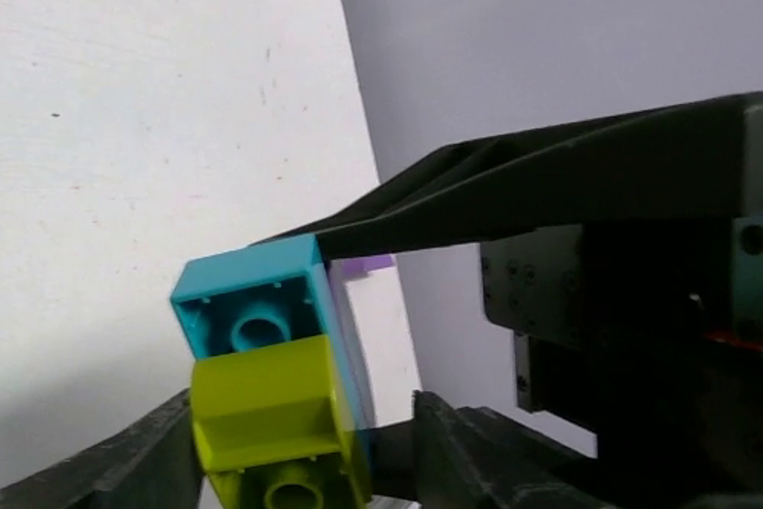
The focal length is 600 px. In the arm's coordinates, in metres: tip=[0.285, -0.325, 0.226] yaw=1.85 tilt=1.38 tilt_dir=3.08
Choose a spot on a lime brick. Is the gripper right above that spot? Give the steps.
Lime brick: at (282, 437)
Where the gripper would land: (309, 403)
Offset right in the picture: about -0.017 m
Offset up in the picture: about -0.011 m
Picture right, in the arm's axes = (cos(yaw), sin(yaw)) = (cos(1.85), sin(1.85)) = (-0.276, 0.961)
Picture up, in the arm's axes = (-sin(yaw), cos(yaw)) = (-0.961, -0.276)
Move = offset right * picture right + offset up * picture up = -0.017 * (-0.276, 0.961) + (-0.011) * (-0.961, -0.276) = (0.015, -0.013) m
Goal = tip + move = (0.285, -0.325) + (0.015, -0.013) = (0.300, -0.338) m
Distance to move = sqrt(0.015^2 + (-0.013)^2) = 0.01985 m
Lined up (within 0.02 m)? 0.01985 < 0.02, so yes
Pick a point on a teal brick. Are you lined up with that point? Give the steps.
Teal brick: at (248, 307)
Where the gripper would land: (309, 403)
Offset right in the picture: about -0.023 m
Offset up in the picture: about 0.019 m
Picture right, in the arm's axes = (cos(yaw), sin(yaw)) = (cos(1.85), sin(1.85)) = (-0.276, 0.961)
Picture up, in the arm's axes = (-sin(yaw), cos(yaw)) = (-0.961, -0.276)
Move = offset right * picture right + offset up * picture up = -0.023 * (-0.276, 0.961) + 0.019 * (-0.961, -0.276) = (-0.012, -0.027) m
Goal = tip + move = (0.285, -0.325) + (-0.012, -0.027) = (0.273, -0.352) m
Distance to move = sqrt((-0.012)^2 + (-0.027)^2) = 0.030 m
Lined up (within 0.02 m)? 0.030 >= 0.02, so no
